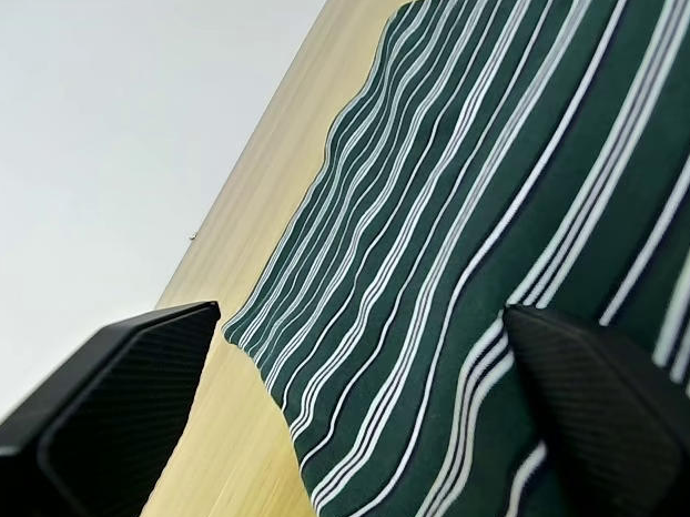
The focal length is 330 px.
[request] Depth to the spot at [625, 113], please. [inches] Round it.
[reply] 4 inches
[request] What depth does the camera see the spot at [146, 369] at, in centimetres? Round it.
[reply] 6 centimetres
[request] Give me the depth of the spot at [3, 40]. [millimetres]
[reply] 482 millimetres
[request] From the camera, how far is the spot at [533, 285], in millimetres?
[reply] 88 millimetres
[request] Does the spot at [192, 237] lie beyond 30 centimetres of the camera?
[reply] Yes
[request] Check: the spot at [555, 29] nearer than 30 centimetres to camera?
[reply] Yes
